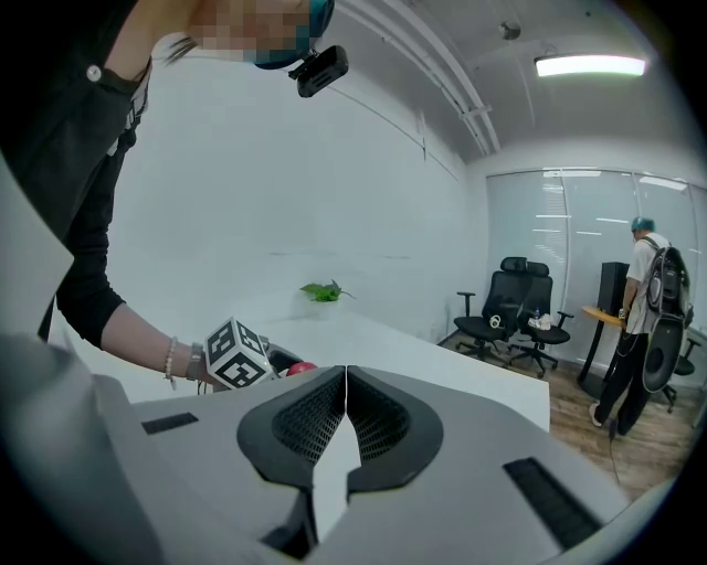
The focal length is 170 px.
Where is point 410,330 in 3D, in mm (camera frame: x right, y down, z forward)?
(516, 439, 1430)

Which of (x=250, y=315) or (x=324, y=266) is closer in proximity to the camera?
(x=250, y=315)

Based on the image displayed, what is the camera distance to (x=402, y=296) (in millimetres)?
1291

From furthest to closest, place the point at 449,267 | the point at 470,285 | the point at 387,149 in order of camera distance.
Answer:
the point at 470,285
the point at 449,267
the point at 387,149

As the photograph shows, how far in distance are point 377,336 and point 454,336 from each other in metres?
2.14

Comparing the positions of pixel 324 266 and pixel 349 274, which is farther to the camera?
pixel 349 274

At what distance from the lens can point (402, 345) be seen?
56.4 cm

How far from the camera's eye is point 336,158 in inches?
31.93

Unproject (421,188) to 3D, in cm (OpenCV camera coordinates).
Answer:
(60.4, -83.1, 130.4)

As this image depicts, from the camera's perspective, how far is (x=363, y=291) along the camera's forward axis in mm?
1045

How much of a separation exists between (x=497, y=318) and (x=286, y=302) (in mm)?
1985

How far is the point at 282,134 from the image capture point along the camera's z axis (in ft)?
2.03

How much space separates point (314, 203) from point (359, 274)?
476mm

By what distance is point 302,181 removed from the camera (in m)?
0.73

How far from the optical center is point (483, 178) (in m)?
1.86

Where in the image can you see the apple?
[301, 368]

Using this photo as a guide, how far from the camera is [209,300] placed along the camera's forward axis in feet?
1.84

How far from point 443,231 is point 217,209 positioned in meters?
1.87
